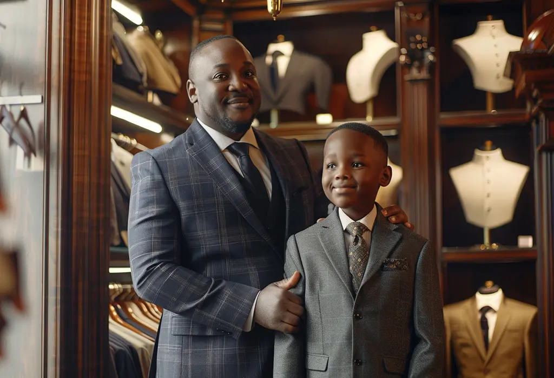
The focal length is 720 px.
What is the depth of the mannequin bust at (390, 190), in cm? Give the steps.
Endpoints: (397, 165), (384, 208)
Actual span ≈ 24.6 cm
Apparent span = √((397 - 384)² + (208 - 165)²) = 45 px
Distance = focal length × actual span / apparent span = 720 × 24.6 / 45 = 393.6 cm
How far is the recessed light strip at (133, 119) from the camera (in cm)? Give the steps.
Endpoints: (110, 109), (161, 130)
Actual span ≈ 26.2 cm
Apparent span = √((161 - 110)² + (130 - 109)²) = 55 px
Distance = focal length × actual span / apparent span = 720 × 26.2 / 55 = 343.0 cm
